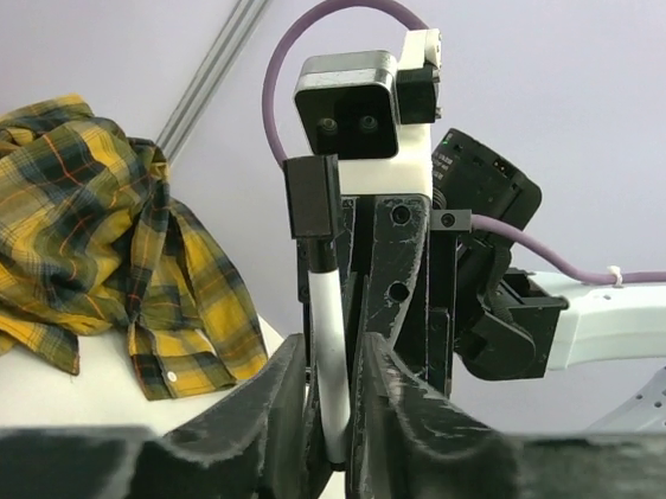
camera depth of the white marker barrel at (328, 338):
5 inches.
